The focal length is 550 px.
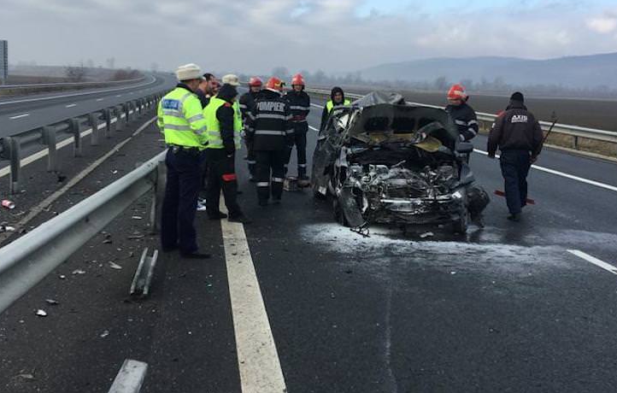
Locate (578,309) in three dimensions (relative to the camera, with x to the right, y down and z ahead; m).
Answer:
(2.13, 0.89, 4.27)

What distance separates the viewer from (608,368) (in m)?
3.33

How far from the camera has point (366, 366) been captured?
331 cm

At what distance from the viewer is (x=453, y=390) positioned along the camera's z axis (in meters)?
3.07

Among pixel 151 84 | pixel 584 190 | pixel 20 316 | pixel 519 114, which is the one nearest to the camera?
pixel 20 316

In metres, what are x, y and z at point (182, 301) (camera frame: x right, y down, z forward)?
(-0.98, 0.81, 4.29)

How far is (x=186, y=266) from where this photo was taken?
517 centimetres

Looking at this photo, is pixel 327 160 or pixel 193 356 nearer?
pixel 193 356

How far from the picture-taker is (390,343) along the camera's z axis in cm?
363

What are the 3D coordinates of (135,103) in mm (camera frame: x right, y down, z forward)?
(-6784, -3639, 21620)

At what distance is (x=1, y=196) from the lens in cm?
779

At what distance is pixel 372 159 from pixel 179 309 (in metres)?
3.85

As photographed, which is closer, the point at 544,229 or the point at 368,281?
the point at 368,281

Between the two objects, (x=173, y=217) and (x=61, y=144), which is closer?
(x=173, y=217)

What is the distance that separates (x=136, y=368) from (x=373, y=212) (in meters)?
4.11

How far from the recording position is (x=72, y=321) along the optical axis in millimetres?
3904

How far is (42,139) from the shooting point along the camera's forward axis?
9259 millimetres

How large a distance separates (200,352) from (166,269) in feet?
5.80

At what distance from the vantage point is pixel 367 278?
4.94 metres

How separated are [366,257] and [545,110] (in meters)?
55.2

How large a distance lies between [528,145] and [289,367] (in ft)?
18.4

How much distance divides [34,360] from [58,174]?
22.3 ft

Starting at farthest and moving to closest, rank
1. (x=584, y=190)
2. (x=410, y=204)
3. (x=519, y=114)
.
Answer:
(x=584, y=190) → (x=519, y=114) → (x=410, y=204)
